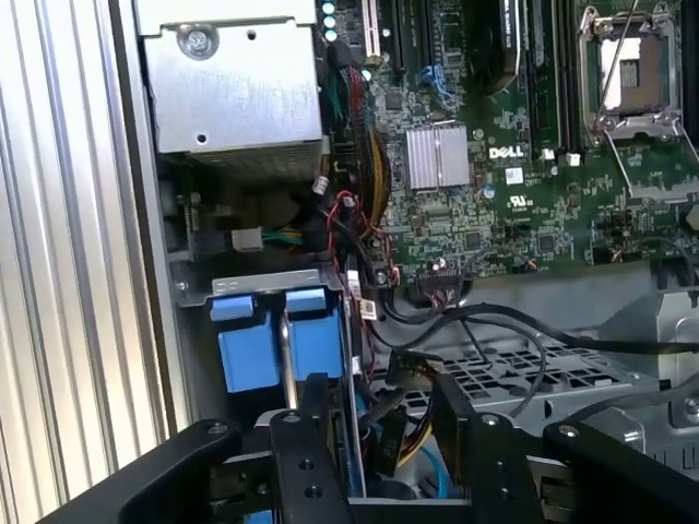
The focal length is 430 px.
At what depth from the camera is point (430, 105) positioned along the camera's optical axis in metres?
0.314

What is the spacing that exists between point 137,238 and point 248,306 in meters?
0.191

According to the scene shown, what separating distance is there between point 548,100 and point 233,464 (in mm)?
312

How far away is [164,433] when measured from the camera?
33.5 cm

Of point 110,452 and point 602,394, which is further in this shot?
point 110,452

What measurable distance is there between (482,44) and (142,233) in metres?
0.237

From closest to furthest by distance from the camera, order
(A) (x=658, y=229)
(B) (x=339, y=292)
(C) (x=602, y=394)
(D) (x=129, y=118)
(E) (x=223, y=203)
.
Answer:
(D) (x=129, y=118) < (B) (x=339, y=292) < (E) (x=223, y=203) < (C) (x=602, y=394) < (A) (x=658, y=229)

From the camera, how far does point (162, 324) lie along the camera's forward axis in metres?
0.166

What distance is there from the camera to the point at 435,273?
32.6 centimetres

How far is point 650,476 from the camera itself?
8.8cm

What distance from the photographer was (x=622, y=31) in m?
0.321

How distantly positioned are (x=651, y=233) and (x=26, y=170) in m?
0.477

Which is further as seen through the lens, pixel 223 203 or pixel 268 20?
pixel 223 203

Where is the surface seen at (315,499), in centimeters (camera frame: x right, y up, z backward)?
(-0.7, -4.3, -8.0)

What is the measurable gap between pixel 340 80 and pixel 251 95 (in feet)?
0.335

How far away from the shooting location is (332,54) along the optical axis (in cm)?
24.4

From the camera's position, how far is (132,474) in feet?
0.288

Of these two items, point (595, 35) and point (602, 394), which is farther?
point (595, 35)

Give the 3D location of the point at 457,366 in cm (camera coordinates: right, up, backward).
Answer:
(7.9, -7.4, -32.1)

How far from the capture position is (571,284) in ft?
1.148

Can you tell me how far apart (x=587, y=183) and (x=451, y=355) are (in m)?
0.170

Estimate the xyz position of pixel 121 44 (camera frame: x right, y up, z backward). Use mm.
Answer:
(-84, 82, -156)

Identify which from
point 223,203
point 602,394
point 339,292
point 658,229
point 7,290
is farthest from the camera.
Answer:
point 658,229
